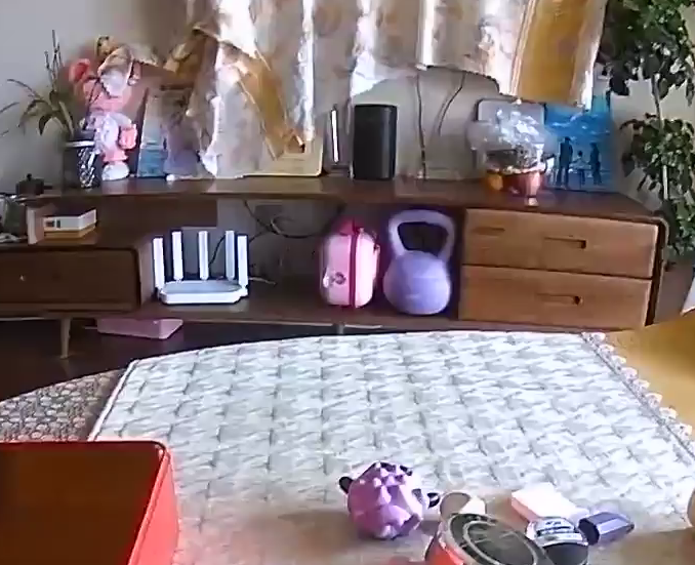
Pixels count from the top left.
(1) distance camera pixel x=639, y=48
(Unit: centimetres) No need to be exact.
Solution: Somewhere near 181 cm.
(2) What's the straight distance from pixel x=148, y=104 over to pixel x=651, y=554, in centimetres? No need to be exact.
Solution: Best guess: 204 cm.
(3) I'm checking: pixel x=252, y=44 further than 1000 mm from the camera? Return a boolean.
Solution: true
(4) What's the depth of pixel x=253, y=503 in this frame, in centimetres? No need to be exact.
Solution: About 52 cm from the camera.
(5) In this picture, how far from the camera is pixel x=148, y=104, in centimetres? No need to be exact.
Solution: About 220 cm.
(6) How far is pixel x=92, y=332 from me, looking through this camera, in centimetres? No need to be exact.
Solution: The depth is 225 cm.
